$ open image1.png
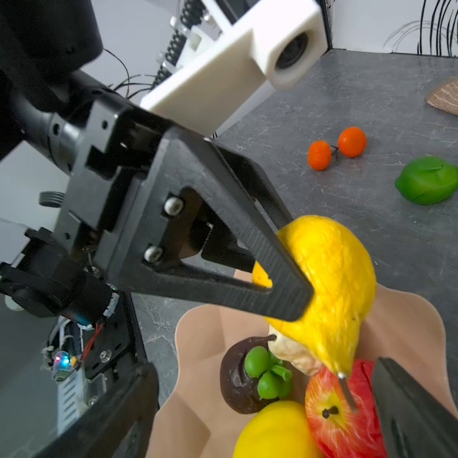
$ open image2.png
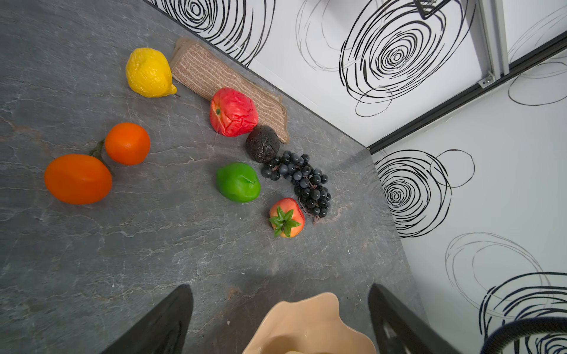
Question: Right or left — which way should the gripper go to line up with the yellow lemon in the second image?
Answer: Left

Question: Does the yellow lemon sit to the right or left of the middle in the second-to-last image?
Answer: Right

